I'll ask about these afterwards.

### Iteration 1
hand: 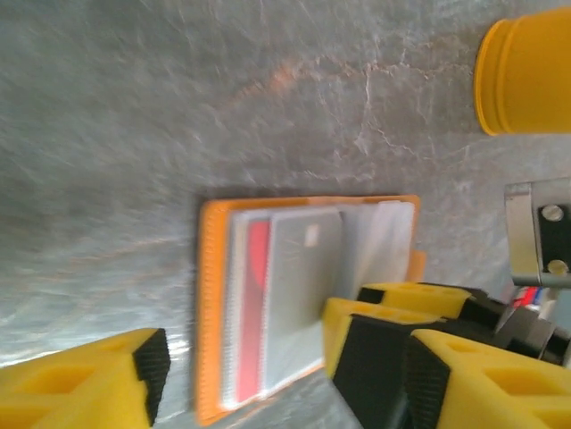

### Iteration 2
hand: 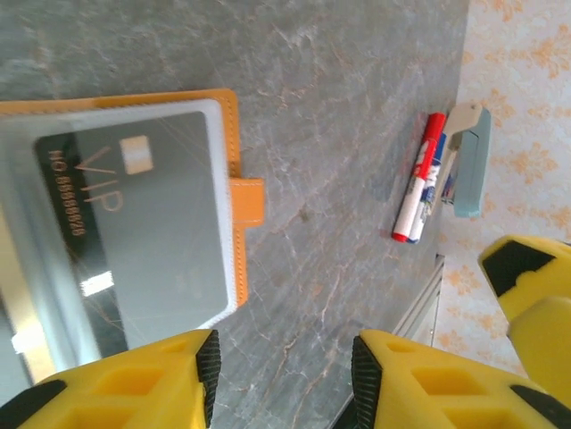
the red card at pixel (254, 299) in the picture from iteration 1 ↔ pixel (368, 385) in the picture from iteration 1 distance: 6.1 cm

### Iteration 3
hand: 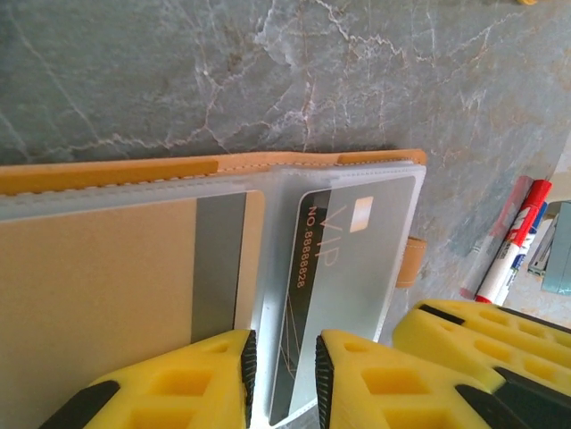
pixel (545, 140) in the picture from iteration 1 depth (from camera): 40.0 cm
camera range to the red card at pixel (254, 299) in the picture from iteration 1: 16.0 cm
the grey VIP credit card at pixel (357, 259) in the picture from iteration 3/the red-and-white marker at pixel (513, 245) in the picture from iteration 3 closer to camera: the grey VIP credit card
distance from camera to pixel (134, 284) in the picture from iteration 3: 6.6 cm
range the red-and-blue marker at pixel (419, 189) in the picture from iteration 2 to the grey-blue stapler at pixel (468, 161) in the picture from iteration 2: 9.1 cm
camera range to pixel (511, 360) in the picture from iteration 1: 7.2 cm
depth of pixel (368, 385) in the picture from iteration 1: 15.0 cm
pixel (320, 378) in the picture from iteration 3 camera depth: 8.8 cm
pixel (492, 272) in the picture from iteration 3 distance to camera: 34.6 cm
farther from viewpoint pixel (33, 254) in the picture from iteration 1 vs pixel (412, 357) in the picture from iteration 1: pixel (33, 254) in the picture from iteration 1
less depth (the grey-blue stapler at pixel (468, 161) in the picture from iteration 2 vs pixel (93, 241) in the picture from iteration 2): pixel (93, 241) in the picture from iteration 2
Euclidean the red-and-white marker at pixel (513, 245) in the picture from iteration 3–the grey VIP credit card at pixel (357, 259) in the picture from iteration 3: 31.1 cm
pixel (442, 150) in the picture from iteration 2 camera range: 38.9 cm
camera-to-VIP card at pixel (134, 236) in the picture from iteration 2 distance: 11.5 cm
